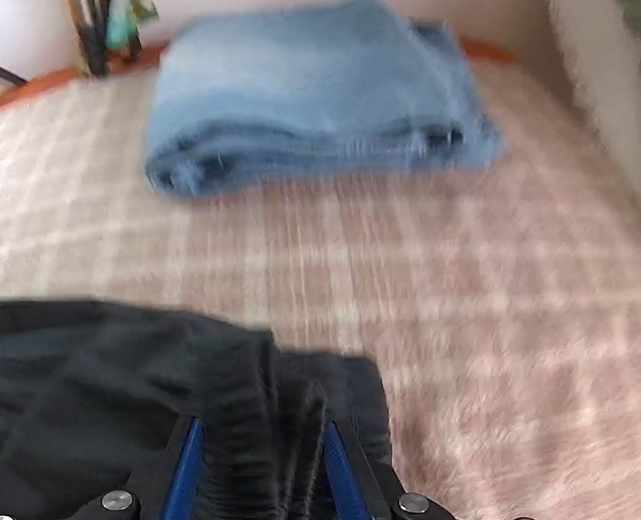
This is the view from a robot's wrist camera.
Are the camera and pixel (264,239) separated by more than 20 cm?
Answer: Yes
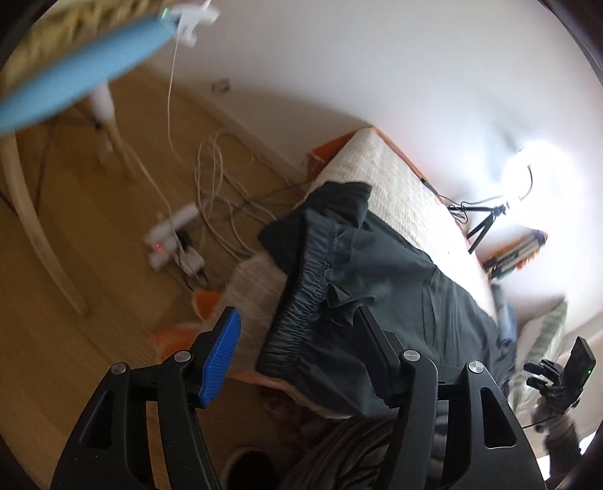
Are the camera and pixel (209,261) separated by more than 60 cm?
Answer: No
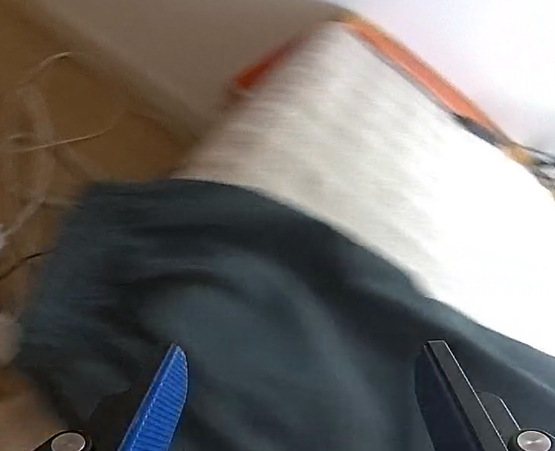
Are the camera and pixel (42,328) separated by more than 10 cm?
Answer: Yes
